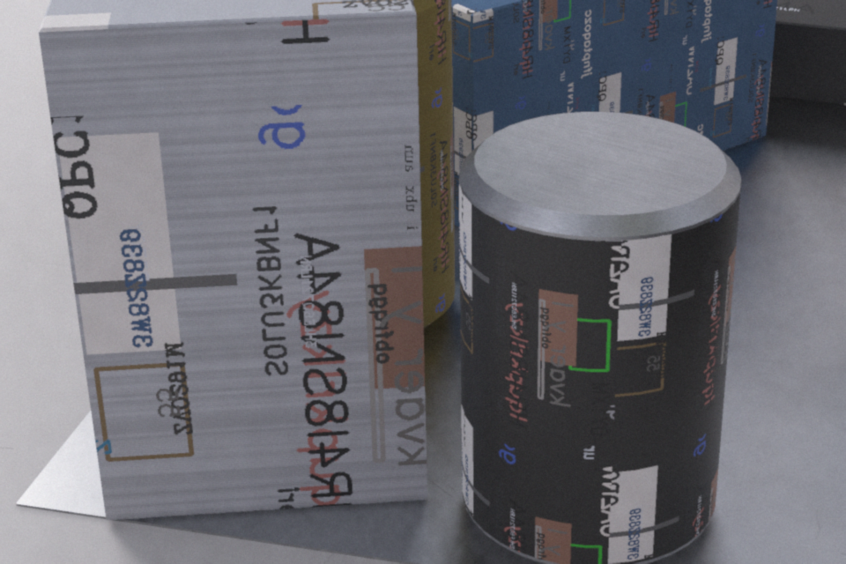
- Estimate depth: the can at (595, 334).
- 41 cm
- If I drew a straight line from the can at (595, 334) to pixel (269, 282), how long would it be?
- 9 cm
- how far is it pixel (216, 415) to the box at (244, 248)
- 5 cm
